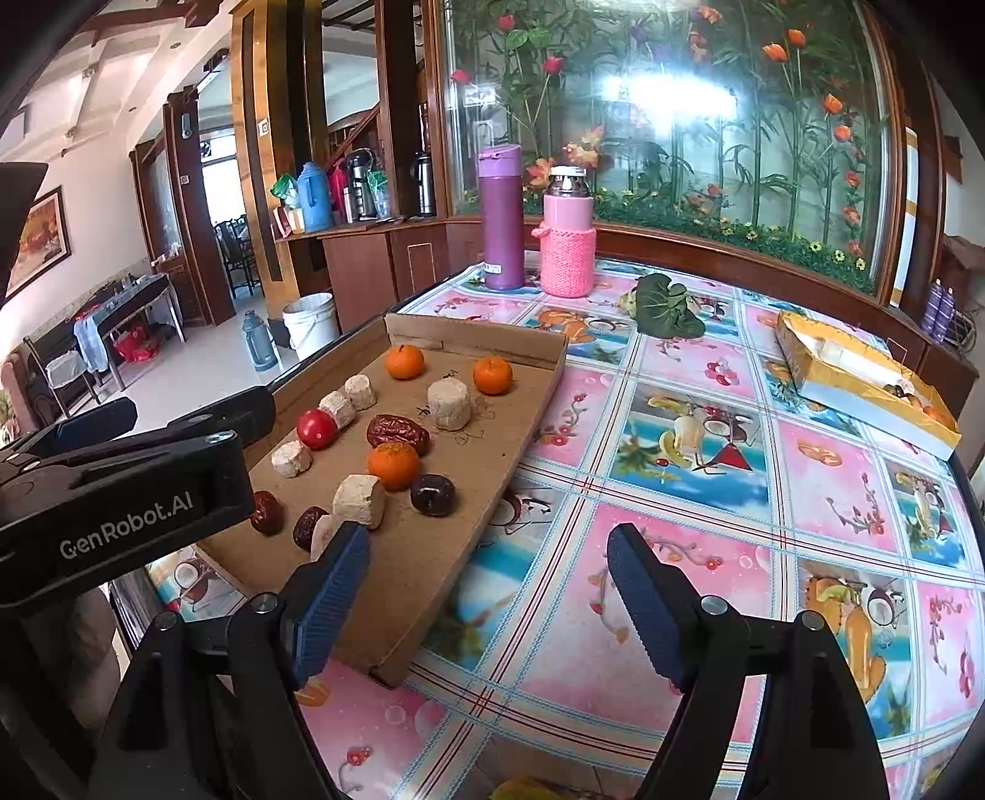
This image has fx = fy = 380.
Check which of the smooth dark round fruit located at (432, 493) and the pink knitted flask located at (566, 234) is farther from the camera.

pink knitted flask

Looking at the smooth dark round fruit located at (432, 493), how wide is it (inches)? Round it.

1

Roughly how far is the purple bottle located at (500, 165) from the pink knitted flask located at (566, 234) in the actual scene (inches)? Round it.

5

